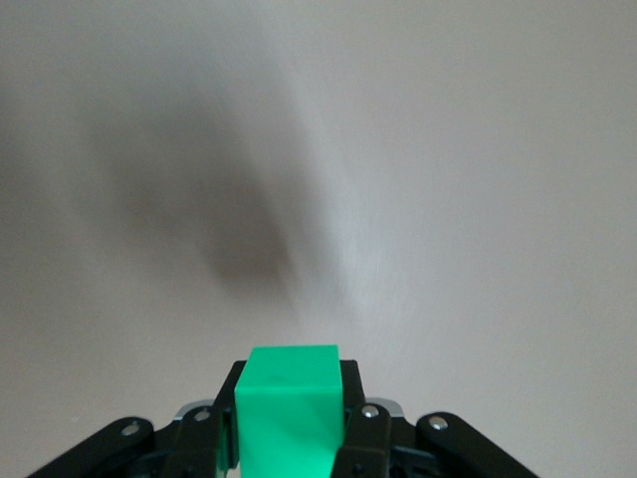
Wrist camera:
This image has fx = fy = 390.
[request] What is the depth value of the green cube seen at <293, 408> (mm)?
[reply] Roughly 121 millimetres from the viewpoint.
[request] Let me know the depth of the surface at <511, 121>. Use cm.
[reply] Somewhere near 24.2 centimetres.
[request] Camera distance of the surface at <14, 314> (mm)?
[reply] Somewhere near 236 millimetres.
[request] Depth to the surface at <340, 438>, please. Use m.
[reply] The depth is 0.122 metres.
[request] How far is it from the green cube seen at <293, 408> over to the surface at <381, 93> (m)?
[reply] Straight line: 0.188 metres.
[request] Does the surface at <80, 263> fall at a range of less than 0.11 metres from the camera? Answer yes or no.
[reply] No
